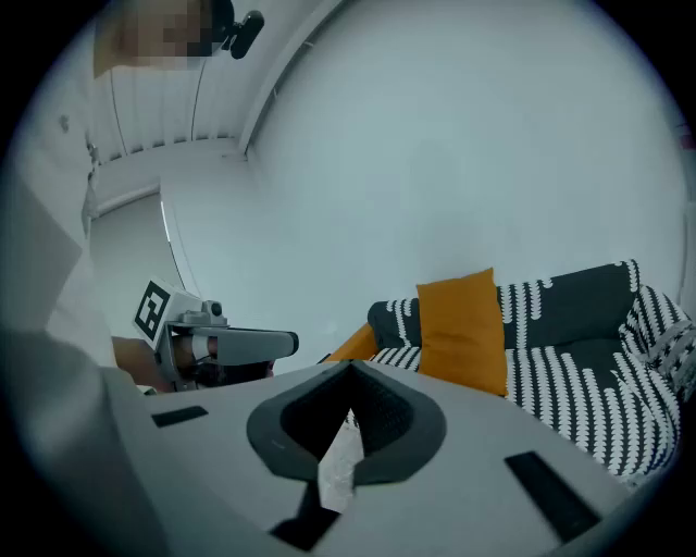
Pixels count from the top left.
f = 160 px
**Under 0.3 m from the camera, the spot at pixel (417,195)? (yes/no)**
no

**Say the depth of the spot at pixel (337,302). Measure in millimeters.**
1379 mm.

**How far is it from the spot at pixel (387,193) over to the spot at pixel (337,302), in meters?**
Roughly 0.926 m in a straight line.

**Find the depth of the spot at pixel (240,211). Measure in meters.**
1.458 m.

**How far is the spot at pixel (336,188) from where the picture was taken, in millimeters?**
The camera is 1025 mm from the spot at pixel (336,188).

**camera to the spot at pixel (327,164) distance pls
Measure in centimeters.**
Roughly 99.8 cm.

